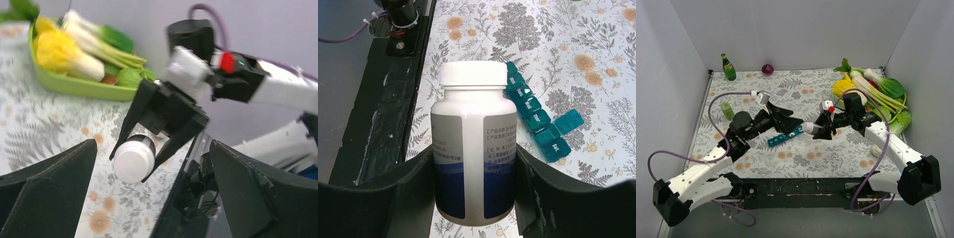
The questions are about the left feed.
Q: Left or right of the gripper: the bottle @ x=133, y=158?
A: It's left for the bottle @ x=133, y=158.
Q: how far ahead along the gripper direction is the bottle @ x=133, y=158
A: Close to 23mm.
